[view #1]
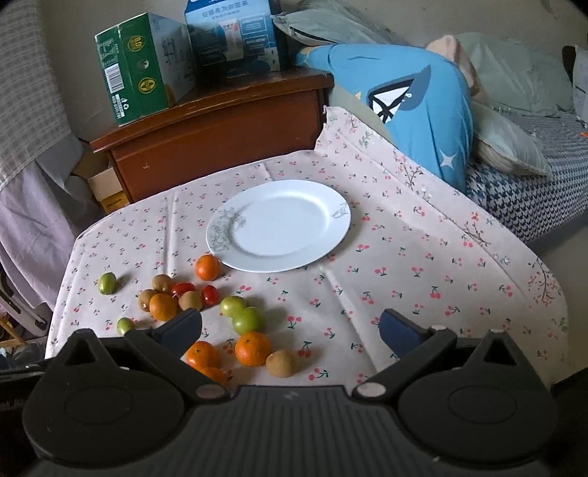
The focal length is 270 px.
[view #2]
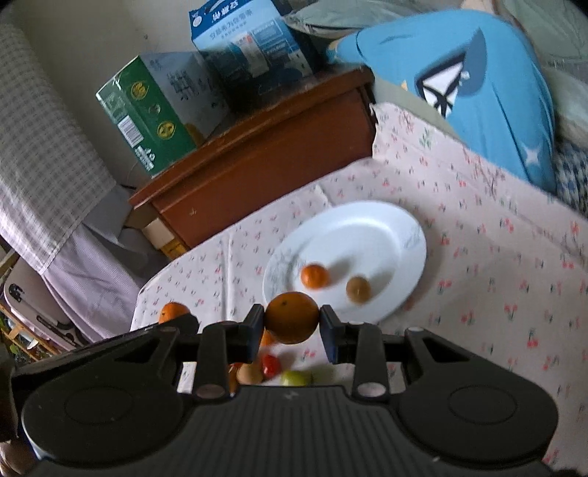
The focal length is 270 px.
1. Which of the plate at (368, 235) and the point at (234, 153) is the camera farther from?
the point at (234, 153)
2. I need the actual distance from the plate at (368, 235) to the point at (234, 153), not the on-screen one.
259 millimeters
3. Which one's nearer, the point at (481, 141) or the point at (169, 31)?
the point at (481, 141)
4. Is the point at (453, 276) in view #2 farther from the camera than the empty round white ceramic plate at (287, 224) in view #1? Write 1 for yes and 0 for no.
0
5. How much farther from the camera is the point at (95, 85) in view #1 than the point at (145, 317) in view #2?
161 millimeters
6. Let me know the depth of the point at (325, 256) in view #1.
333 millimeters
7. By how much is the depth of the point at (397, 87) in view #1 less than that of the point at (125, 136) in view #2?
96 millimeters
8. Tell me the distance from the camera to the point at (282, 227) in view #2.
443 millimeters
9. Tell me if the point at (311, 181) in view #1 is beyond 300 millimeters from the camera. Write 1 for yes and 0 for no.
1
